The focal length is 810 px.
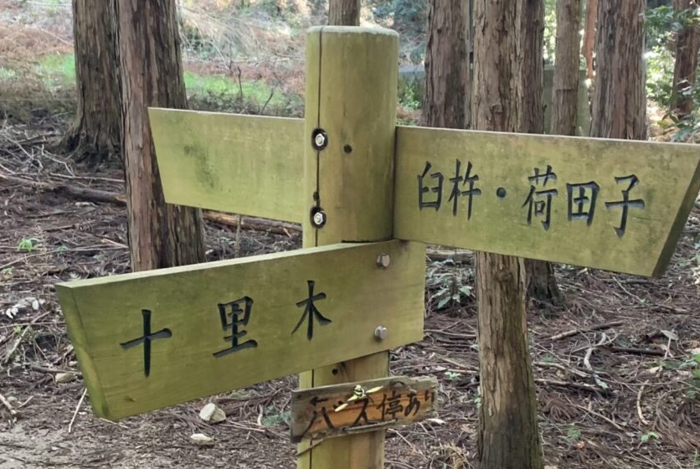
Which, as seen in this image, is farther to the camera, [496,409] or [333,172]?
[496,409]

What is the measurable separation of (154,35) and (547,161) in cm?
394

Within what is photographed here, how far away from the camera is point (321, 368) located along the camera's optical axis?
204cm

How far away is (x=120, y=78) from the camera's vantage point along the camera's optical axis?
204 inches

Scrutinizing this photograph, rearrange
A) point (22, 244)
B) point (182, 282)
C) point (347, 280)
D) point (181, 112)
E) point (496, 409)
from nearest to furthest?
point (182, 282) → point (347, 280) → point (181, 112) → point (496, 409) → point (22, 244)

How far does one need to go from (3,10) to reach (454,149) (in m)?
18.2

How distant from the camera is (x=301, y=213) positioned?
2.08 metres

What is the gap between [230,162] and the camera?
223 cm

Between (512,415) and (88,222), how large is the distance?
495cm

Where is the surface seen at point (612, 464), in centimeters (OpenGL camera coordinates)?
(144, -126, -441)

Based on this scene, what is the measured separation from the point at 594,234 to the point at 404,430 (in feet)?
10.9

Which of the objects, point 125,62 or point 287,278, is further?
point 125,62

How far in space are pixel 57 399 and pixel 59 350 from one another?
0.65 metres

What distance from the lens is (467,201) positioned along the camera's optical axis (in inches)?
71.1

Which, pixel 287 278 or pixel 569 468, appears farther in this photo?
pixel 569 468

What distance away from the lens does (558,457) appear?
14.6 feet

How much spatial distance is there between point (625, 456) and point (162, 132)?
3376mm

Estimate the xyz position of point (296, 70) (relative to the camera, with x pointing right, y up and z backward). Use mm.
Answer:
(-1099, 3390, -16891)

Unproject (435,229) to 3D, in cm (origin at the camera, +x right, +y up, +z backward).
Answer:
(20, 1, -187)

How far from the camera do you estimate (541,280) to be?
673 cm

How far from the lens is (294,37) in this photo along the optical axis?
19.2 meters

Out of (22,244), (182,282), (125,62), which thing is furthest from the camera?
(22,244)

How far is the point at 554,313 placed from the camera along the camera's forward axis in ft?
21.8
